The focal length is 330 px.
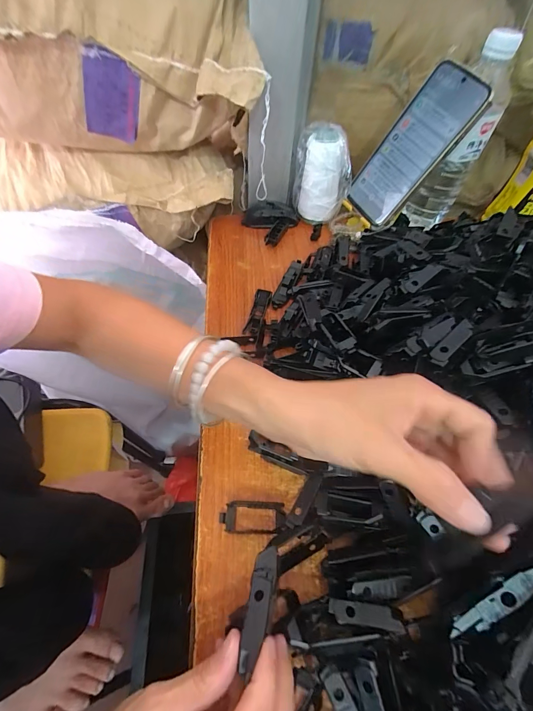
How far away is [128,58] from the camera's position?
1.097 feet

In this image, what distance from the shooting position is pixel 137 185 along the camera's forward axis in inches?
18.78

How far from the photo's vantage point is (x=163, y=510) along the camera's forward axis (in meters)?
0.465

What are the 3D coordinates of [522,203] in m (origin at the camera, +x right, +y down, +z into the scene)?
(0.350, -0.208, 0.450)

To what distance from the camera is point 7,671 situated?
0.272 meters

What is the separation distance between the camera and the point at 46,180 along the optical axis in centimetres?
46.8

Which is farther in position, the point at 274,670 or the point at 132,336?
the point at 132,336

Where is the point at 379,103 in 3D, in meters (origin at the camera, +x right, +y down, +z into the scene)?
(0.155, -0.345, 0.452)

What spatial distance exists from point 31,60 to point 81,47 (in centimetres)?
5.4

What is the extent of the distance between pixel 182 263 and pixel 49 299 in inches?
8.64

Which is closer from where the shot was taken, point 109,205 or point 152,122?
point 152,122

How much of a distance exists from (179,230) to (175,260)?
112 millimetres

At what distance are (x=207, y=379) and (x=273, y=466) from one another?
117 millimetres

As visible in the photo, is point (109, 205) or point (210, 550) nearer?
point (210, 550)

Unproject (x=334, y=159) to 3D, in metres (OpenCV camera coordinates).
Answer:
(0.086, -0.249, 0.418)

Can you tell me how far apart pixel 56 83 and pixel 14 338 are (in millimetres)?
307

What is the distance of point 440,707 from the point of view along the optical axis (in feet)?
0.608

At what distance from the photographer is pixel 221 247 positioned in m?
0.456

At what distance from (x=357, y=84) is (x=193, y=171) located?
0.245 meters

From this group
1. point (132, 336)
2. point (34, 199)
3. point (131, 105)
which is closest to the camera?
point (132, 336)

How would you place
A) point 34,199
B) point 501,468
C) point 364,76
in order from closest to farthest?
point 501,468 < point 364,76 < point 34,199

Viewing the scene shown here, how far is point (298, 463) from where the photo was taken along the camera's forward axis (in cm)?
27.6

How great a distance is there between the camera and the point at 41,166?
0.468 meters
